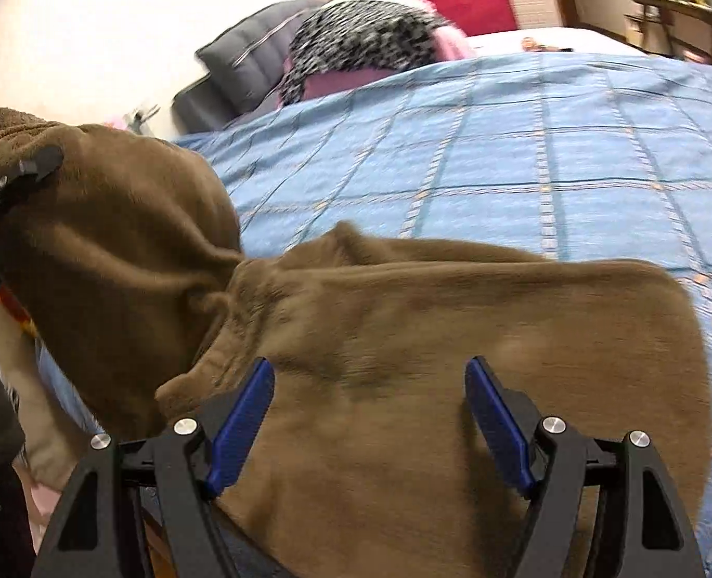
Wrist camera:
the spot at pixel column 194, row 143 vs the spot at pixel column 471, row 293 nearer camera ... spot at pixel column 471, row 293
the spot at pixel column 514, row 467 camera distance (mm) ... 63
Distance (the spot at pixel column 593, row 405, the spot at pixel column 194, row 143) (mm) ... 1158
